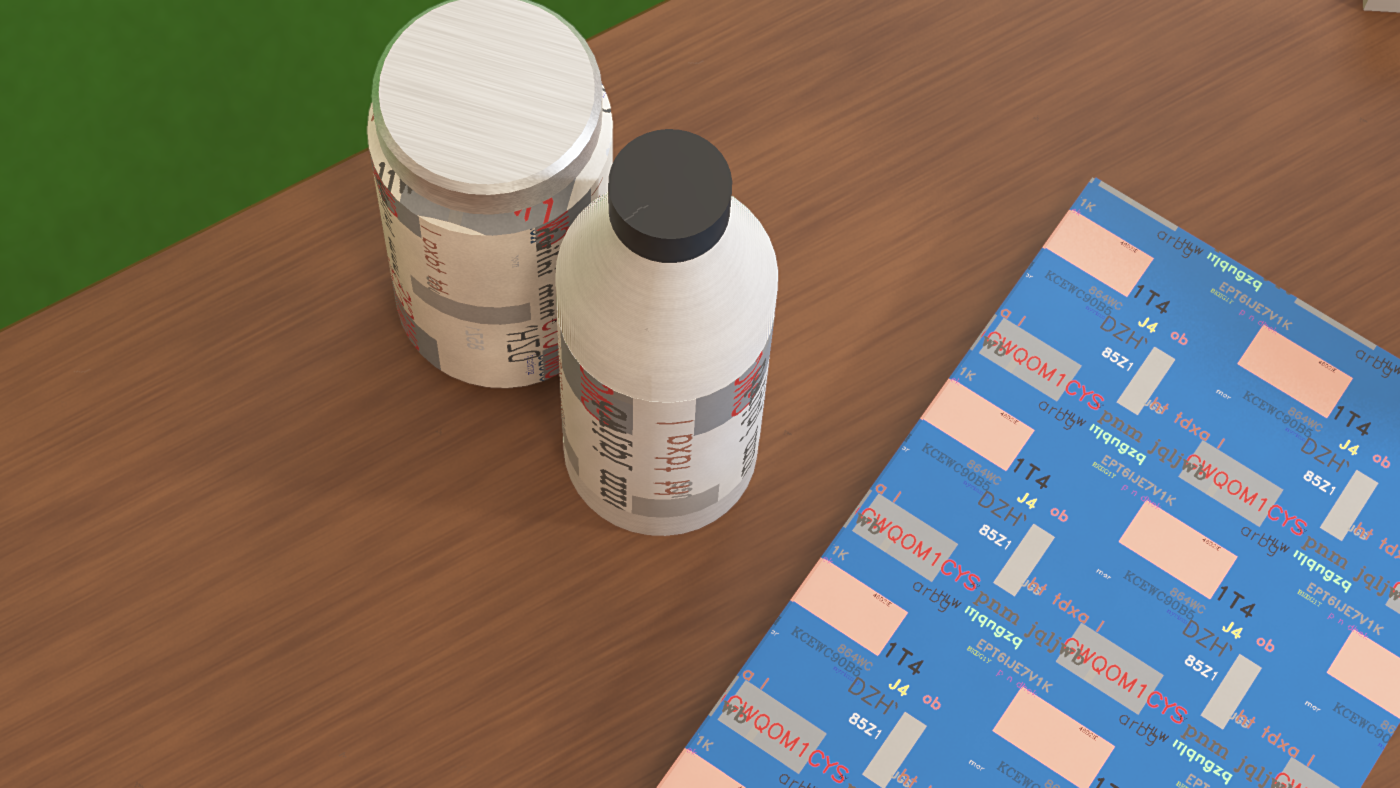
- Could you check which is nearer to the camera, the point at (1114, 292) or the bottle @ (664, 338)? Answer in a sentence.
- In the depth comparison of the point at (1114, 292) and the bottle @ (664, 338), the closer one is the bottle @ (664, 338).
- Could you check which is nearer to the camera, the point at (963, 57) or the jar @ (485, 179)? Answer in a sentence.
- In the depth comparison of the point at (963, 57) and the jar @ (485, 179), the closer one is the jar @ (485, 179).
- Guess how far the point at (1235, 282) is from the lens. In cm, please. Answer in a sentence.
- Relative to the camera, the point at (1235, 282) sits at a depth of 80.8 centimeters.
- Depth reading at the point at (938, 592)? In cm, please. Answer in a sentence.
- From the lens, the point at (938, 592) is about 76.6 centimeters away.
- Now find how far the bottle @ (664, 338) is from the jar @ (485, 179). In cm, please. Answer in a sentence.
- The straight-line distance between the jar @ (485, 179) and the bottle @ (664, 338) is 6.4 centimeters.
- Guess how far the point at (1166, 451) is from the lens. In cm, please. Answer in a sentence.
- The depth of the point at (1166, 451) is 78.5 centimeters.
